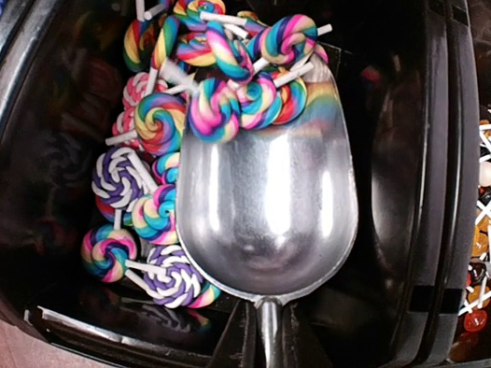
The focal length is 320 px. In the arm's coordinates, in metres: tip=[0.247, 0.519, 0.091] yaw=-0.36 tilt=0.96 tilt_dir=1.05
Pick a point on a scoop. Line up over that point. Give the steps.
Scoop: at (269, 209)
Spot straight below the gripper: (269, 311)
Offset right in the picture ≈ -0.002 m
Offset up in the picture ≈ 0.033 m
Picture right, in the arm's axes = (cos(yaw), sin(yaw)) = (cos(-0.36), sin(-0.36)) = (0.936, -0.352)
Picture up, in the arm's axes = (-sin(yaw), cos(yaw)) = (0.352, 0.936)
Move = offset right × picture right + offset up × picture up = -0.002 × (0.936, -0.352) + 0.033 × (0.352, 0.936) = (0.010, 0.032) m
Goal = tip + move = (0.247, 0.519) + (0.010, 0.032) = (0.257, 0.551) m
Length of the move = √(0.010² + 0.032²) = 0.034 m
Lined up already (within 0.02 m)? 0.034 ≥ 0.02, so no
